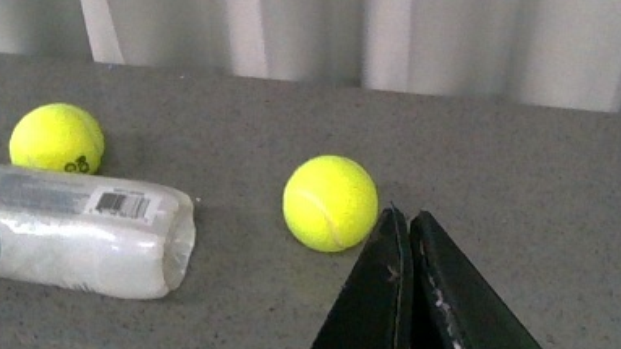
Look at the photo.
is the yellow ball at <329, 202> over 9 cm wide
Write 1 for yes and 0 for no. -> 0
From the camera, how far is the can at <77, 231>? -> 40.4 cm
